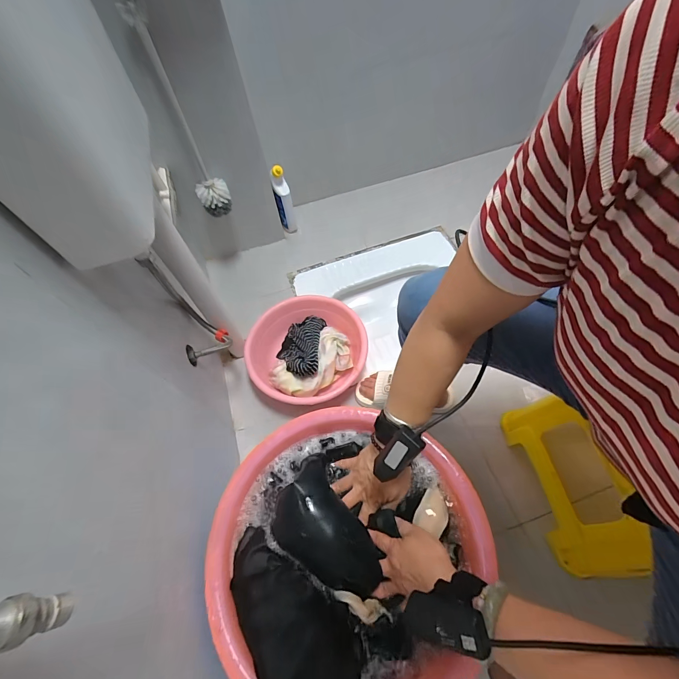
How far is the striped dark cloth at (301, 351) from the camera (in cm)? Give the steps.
Endpoints: (309, 316), (298, 378)
Actual size ~ 16.5 cm
Size in pixels = sqrt((309 - 298)**2 + (378 - 316)**2) = 63 px
Focal length ~ 330 px
Distance = focal length * actual size / size in pixels = 330 * 16.5 / 63 = 86.4 cm
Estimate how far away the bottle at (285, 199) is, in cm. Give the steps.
Endpoints: (275, 164), (291, 233)
Actual size ~ 23.8 cm
Size in pixels = sqrt((291 - 275)**2 + (233 - 164)**2) = 71 px
Distance = focal length * actual size / size in pixels = 330 * 23.8 / 71 = 110.6 cm
